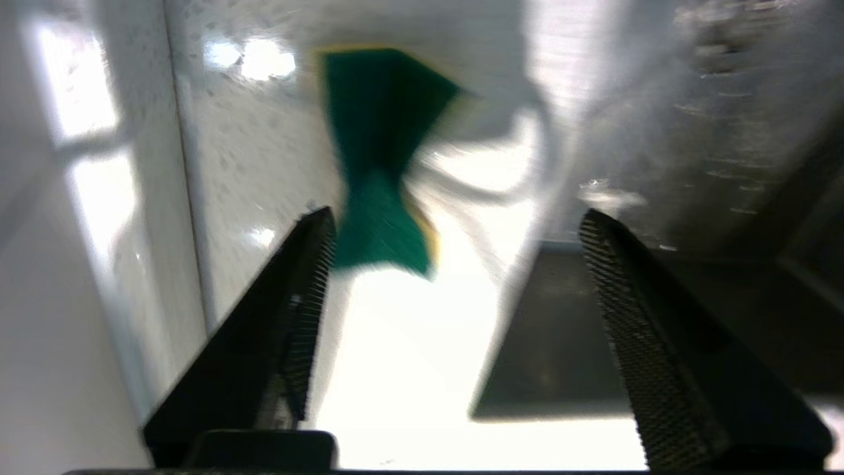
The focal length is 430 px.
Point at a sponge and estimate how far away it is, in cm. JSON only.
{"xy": [388, 94], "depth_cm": 15.2}
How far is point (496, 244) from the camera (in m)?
0.197
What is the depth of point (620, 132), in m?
0.427
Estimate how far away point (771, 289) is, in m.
0.505
